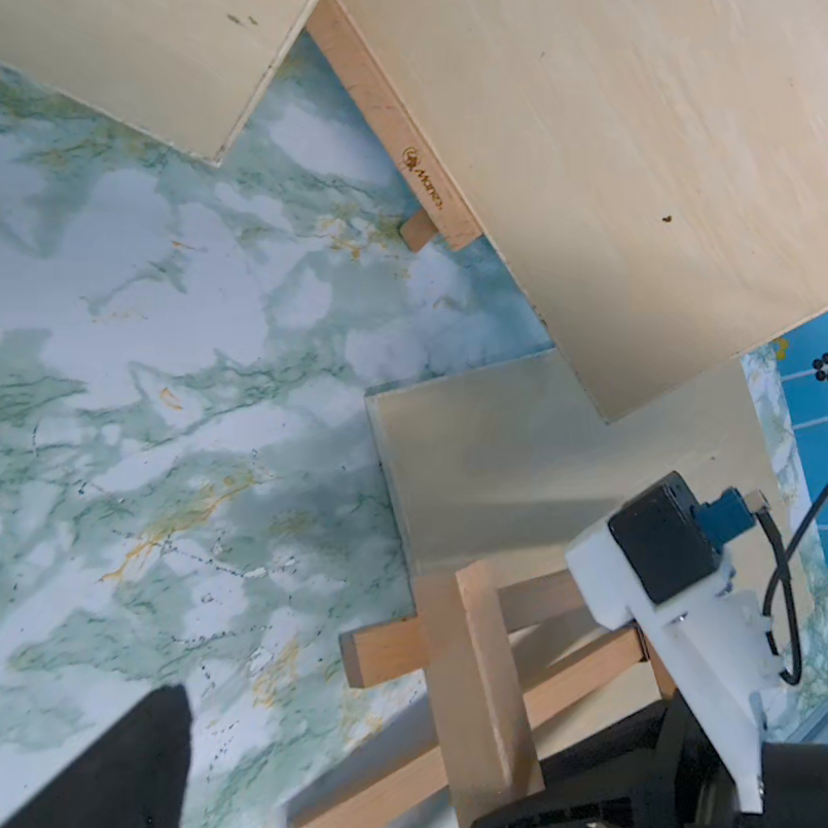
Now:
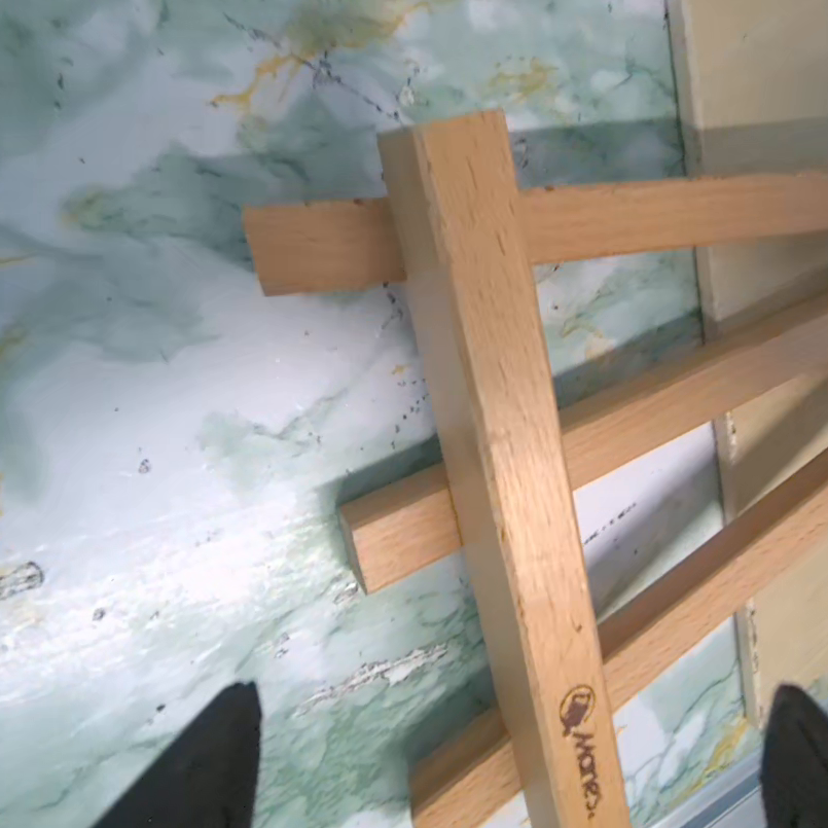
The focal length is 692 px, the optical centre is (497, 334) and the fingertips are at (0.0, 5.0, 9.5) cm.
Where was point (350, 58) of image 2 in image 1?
[183, 535]
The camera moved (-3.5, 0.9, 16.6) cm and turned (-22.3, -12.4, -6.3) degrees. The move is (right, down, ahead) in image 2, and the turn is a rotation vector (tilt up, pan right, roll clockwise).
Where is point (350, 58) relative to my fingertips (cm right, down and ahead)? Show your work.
Match in image 1: (183, 535)
Lens distortion: small, but non-square pixels can throw off triangulation
Estimated depth ≈ 17.4 cm
Right of the camera ≈ -3.7 cm
Down from the camera ≈ -6.5 cm
From the fingertips = (right, down, depth) - fingertips = (-3.7, -6.5, 17.4) - (0.0, 5.0, 9.5) = (-3.7, -11.5, 7.9) cm
Would closing now pinch that exact spot? no
